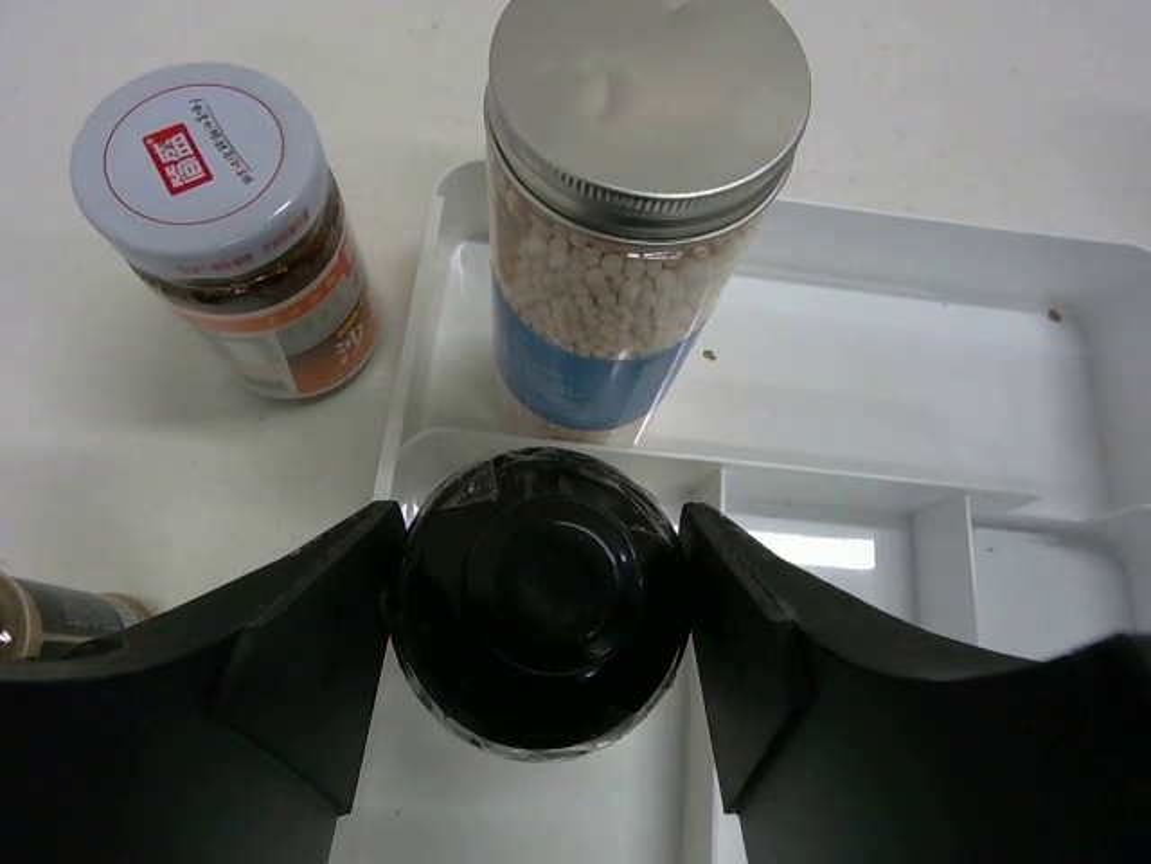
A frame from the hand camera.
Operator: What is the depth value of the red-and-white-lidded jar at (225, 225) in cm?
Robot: 17.1 cm
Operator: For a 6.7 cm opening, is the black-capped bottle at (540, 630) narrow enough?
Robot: yes
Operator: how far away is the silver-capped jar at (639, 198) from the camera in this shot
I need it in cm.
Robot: 11.6 cm
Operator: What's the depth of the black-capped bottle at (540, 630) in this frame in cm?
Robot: 11.4 cm
